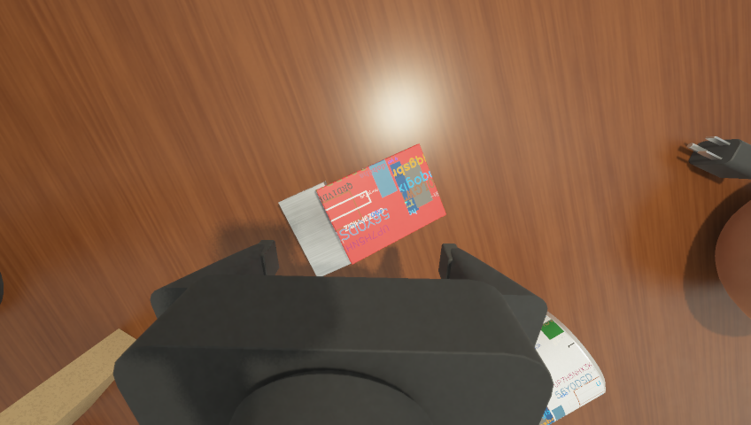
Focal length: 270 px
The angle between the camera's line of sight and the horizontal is 78 degrees.
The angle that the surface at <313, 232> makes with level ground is 0 degrees.
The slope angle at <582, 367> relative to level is 24 degrees.
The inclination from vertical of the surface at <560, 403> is 88 degrees.
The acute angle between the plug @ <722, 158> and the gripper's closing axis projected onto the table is 20 degrees.
